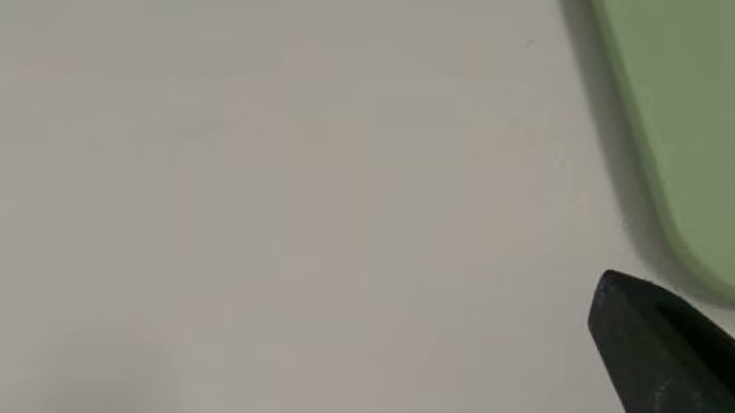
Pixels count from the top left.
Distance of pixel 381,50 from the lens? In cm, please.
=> 34.2cm
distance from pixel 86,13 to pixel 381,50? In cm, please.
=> 11.2cm
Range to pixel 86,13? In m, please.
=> 0.334m
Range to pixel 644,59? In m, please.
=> 0.352m
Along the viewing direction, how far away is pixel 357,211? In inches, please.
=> 12.2in
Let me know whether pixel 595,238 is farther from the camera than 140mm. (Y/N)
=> Y
